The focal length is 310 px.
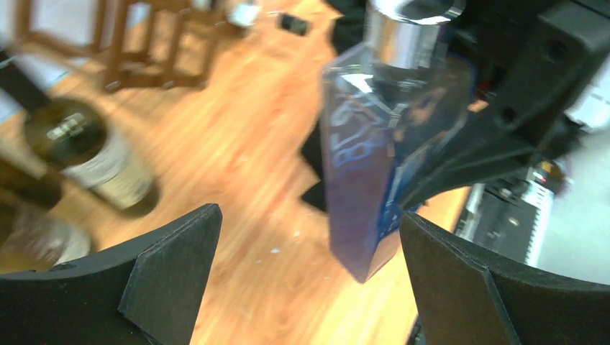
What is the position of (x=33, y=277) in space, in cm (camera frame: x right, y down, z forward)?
(-5.0, 1.8, 5.5)

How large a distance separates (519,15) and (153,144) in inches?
20.18

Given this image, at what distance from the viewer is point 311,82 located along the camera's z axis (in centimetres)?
60.4

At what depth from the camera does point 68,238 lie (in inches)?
14.17

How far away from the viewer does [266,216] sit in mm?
483

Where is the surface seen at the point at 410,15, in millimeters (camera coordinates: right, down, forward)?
(42, -67, 129)

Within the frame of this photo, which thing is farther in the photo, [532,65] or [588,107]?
[588,107]

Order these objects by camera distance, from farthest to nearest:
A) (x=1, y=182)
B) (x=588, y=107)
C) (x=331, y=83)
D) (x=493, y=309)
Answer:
(x=588, y=107) > (x=1, y=182) > (x=331, y=83) > (x=493, y=309)

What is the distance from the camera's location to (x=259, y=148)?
1.742 feet

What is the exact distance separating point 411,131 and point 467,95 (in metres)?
0.042

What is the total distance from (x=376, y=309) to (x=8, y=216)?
43.5cm

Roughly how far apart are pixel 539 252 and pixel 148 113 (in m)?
0.701

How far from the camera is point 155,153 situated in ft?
1.650

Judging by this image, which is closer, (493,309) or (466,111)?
(493,309)

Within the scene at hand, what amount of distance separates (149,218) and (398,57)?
440 millimetres

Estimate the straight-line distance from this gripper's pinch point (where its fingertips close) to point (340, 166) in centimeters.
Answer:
5.4

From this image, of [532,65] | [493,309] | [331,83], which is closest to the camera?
[493,309]

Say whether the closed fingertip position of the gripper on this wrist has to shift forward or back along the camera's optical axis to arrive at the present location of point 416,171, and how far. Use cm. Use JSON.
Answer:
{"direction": "forward", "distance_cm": 2.3}

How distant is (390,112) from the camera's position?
0.139 metres

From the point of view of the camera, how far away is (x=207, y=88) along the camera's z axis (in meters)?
0.569

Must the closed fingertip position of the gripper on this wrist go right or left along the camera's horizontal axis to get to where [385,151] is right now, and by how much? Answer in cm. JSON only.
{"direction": "right", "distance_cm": 3.7}

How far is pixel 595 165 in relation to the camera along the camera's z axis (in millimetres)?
599

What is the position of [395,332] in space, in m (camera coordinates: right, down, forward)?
(0.120, 0.222, 0.437)

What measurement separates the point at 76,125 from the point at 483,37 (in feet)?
1.101

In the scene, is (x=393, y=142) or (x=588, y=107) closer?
(x=393, y=142)

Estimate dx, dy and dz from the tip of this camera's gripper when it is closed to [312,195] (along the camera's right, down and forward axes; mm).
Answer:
(4, 12, 338)

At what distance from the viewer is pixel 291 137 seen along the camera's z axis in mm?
547
